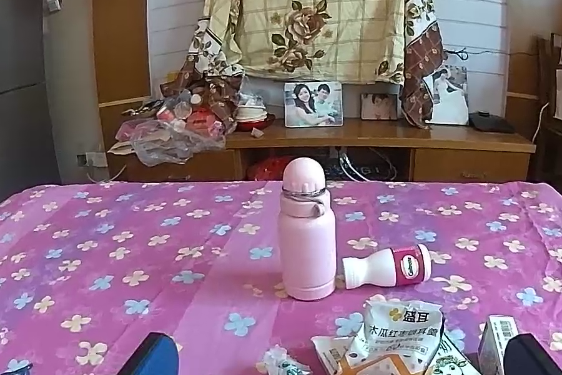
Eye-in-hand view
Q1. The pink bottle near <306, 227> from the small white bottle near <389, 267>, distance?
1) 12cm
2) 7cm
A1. 1)

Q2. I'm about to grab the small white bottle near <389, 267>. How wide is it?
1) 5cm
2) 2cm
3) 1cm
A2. 1)

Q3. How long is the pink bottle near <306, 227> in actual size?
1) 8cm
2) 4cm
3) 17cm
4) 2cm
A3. 3)

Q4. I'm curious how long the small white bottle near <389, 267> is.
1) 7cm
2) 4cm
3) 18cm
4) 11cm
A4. 4)

